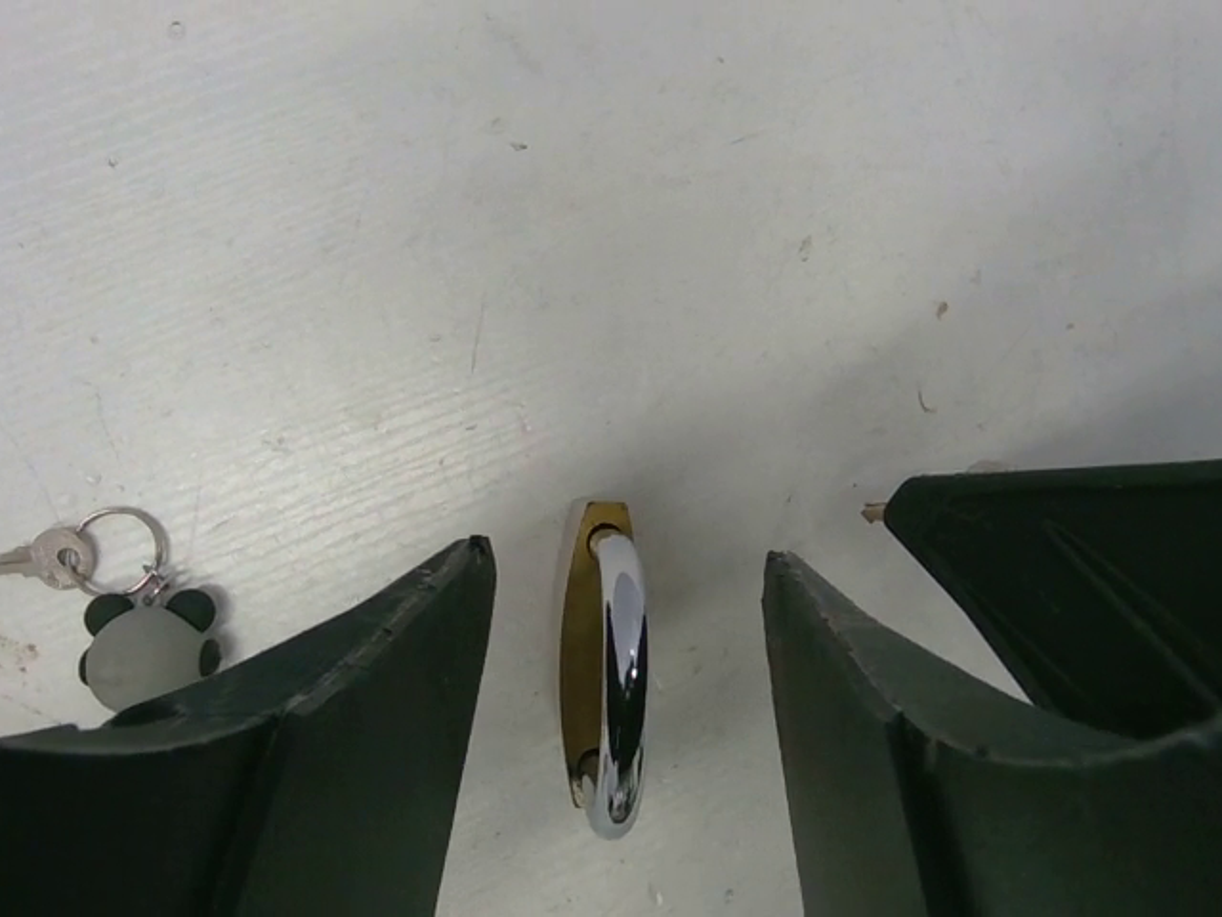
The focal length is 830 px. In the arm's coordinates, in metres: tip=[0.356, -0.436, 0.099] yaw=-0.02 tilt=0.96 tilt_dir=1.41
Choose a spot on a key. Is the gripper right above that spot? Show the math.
Key: at (58, 558)
Going straight down, the gripper lands at: (623, 562)
Offset right in the image: about -0.132 m
Offset up in the image: about -0.003 m
Image right, in the arm's axes = (cos(yaw), sin(yaw)) = (cos(-0.02), sin(-0.02)) = (1.000, -0.020)
Image up, in the arm's axes = (-sin(yaw), cos(yaw)) = (0.020, 1.000)
Move = offset right * image right + offset up * image up = -0.132 * (1.000, -0.020) + (-0.003) * (0.020, 1.000) = (-0.132, 0.000) m
Goal = tip + move = (0.356, -0.436) + (-0.132, 0.000) = (0.224, -0.436) m
Length of the move = sqrt((-0.132)^2 + 0.000^2) = 0.132 m
Lined up (within 0.02 m)? 0.132 >= 0.02, so no
